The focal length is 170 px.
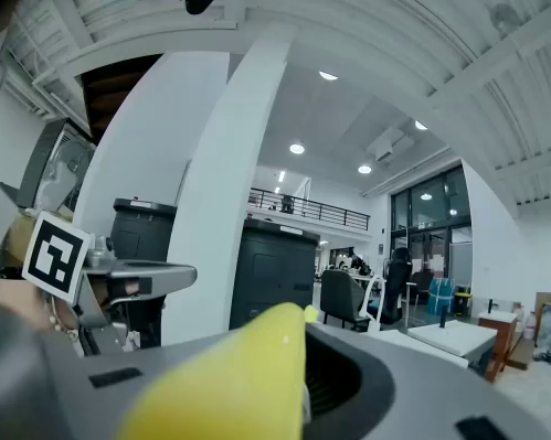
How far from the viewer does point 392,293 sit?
4.510 ft

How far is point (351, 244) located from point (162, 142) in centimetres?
699.8

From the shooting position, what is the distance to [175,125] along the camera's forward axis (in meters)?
1.72

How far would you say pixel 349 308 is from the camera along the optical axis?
1.15 m

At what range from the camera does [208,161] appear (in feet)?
1.82

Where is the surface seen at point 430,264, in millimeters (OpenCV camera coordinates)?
(4970, 1301, 3921)

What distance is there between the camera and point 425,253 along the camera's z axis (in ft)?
13.76

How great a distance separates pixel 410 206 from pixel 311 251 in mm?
6458

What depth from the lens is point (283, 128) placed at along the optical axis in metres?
5.08

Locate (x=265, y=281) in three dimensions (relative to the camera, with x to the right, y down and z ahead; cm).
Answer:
(-5.4, 30.6, 79.5)

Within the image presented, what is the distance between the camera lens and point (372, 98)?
10.931ft

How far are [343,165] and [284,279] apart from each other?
635.0cm

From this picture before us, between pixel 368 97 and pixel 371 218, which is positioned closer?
pixel 368 97

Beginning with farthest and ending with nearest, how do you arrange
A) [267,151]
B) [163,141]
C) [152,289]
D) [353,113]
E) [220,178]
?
[267,151]
[353,113]
[163,141]
[220,178]
[152,289]

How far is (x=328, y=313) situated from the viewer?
4.301 feet

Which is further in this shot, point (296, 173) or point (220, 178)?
point (296, 173)

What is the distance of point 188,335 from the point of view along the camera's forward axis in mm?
428

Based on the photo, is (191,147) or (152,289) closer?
(152,289)

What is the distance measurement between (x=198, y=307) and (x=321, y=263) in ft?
21.28

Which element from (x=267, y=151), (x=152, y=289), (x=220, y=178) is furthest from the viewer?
(x=267, y=151)

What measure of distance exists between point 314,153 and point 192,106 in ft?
15.98

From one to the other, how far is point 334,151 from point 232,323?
6.10 m

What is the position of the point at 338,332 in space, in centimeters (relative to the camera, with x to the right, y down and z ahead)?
(3.3, 6.0, 7.3)
